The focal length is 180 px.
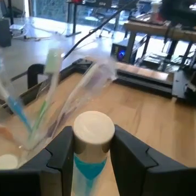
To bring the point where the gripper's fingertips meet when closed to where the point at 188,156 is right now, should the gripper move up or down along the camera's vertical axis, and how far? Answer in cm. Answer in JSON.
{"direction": "down", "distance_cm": 8.5}

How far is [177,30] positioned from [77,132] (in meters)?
1.687

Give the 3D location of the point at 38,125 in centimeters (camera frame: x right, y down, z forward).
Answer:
(-7.8, 3.6, 22.4)

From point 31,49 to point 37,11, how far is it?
85.97 inches

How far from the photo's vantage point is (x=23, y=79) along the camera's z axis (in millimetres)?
2220

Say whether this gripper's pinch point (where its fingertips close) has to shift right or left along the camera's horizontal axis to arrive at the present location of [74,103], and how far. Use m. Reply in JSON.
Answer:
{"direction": "left", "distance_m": 0.024}

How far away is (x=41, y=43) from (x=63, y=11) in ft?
4.714

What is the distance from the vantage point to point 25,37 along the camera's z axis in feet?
12.167

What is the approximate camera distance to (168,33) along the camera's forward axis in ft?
5.000

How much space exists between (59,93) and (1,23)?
10.733ft

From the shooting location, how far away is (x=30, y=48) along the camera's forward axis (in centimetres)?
322.8

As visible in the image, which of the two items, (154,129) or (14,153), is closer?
(14,153)

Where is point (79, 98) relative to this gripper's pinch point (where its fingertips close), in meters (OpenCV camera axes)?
(-0.017, -0.019, 0.089)

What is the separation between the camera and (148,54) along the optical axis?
106.21 inches

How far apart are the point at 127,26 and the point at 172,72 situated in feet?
3.688

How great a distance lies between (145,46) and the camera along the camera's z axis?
2.602 m

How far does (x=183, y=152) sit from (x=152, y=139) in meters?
0.056

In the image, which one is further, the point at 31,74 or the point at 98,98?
the point at 31,74

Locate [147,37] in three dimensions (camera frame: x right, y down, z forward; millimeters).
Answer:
(679, -849, 2571)

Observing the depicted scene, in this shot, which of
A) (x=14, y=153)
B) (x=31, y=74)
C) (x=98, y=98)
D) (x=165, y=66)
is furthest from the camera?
(x=165, y=66)

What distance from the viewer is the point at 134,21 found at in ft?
5.562

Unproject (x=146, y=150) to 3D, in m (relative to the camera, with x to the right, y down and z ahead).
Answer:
(0.019, 0.021, 0.073)

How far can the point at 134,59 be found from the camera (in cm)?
249.0

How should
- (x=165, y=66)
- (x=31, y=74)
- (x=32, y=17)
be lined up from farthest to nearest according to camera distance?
(x=32, y=17)
(x=165, y=66)
(x=31, y=74)

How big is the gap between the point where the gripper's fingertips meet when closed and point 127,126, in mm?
284

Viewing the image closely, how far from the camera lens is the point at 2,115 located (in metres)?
0.343

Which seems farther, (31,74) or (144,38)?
(144,38)
